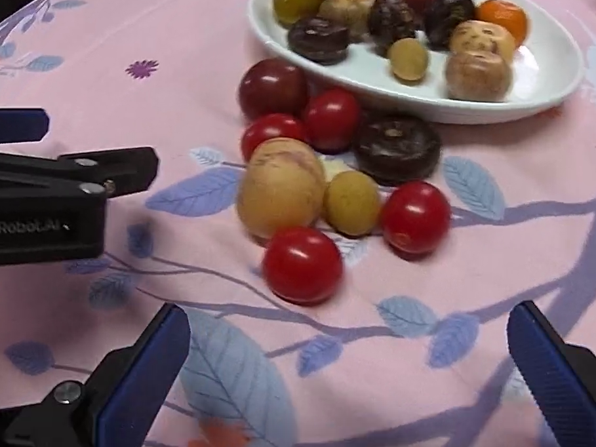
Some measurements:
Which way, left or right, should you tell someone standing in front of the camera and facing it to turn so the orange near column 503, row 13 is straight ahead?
left
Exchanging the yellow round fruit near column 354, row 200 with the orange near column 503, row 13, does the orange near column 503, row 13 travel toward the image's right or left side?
left
